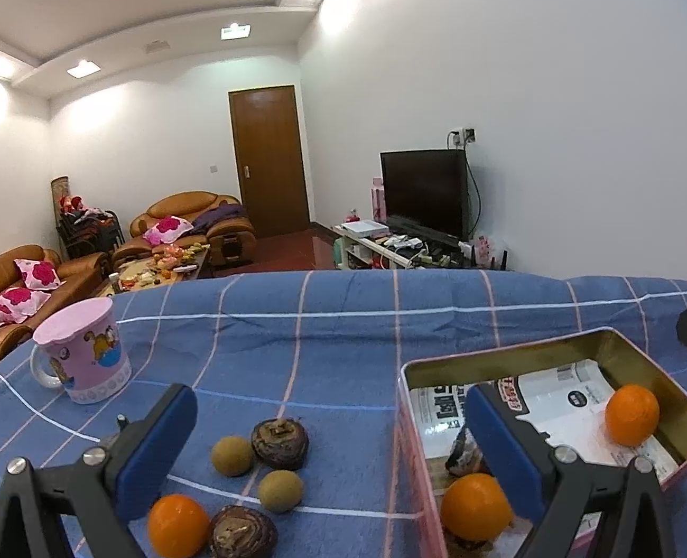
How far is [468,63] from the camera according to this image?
4.143 ft

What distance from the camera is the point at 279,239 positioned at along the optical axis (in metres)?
4.183

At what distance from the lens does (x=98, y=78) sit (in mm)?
2757

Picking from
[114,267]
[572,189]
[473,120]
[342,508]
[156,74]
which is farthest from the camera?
[156,74]

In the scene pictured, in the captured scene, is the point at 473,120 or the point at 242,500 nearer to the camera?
the point at 242,500

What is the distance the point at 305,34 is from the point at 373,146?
233.5 cm

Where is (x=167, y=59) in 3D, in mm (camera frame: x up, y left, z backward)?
(2961, 2269, -3088)

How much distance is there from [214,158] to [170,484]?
13.909ft

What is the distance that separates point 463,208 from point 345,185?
74.96 inches

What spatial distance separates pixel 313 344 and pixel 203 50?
4589 millimetres

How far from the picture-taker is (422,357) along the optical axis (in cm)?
26.2

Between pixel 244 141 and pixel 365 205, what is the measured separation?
2.132 metres

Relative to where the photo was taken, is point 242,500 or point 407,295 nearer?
point 242,500

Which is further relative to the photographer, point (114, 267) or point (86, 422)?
point (114, 267)

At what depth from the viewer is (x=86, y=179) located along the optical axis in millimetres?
3101

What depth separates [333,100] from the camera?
116.61 inches

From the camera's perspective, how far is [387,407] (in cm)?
23.2

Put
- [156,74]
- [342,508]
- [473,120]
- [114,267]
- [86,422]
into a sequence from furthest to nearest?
[156,74] > [114,267] > [473,120] > [86,422] > [342,508]

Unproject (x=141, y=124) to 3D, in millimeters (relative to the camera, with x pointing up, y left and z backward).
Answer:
(2027, 2560, -3227)

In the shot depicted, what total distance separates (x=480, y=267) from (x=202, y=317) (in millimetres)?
1210

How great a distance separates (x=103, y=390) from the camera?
0.242m

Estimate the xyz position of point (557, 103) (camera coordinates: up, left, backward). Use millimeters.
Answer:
(686, -829, -910)

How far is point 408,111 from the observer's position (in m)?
1.875
